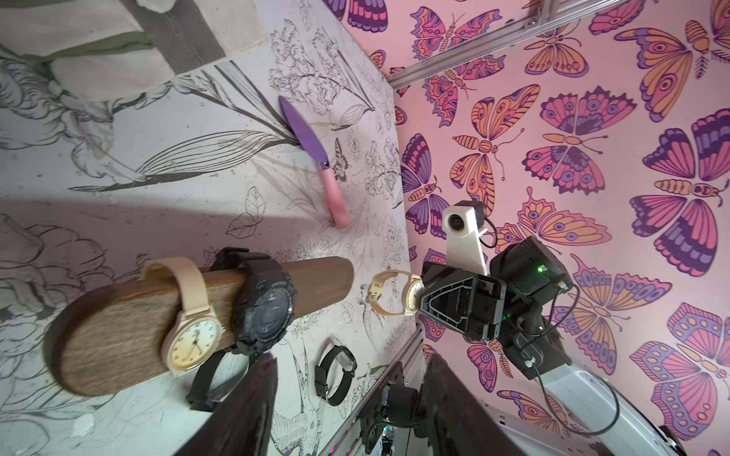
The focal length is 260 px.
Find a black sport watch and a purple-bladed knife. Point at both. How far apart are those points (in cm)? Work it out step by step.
Black sport watch: pixel (262, 319), depth: about 18.2 cm
Purple-bladed knife: pixel (310, 143), depth: about 37.3 cm
Difference in the image plane: about 17.3 cm
Depth difference = 37.3 - 18.2 = 19.1 cm
Straight-line distance = sqrt(difference in the image plane^2 + depth difference^2) = sqrt(17.3^2 + 19.1^2) = 25.8 cm
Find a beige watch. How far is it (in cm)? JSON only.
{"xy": [414, 287], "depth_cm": 27.0}
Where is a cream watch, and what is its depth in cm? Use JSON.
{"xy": [194, 338], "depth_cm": 15.0}
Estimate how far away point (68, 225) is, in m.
0.174
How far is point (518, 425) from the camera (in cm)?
42.1
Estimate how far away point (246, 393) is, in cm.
7.1
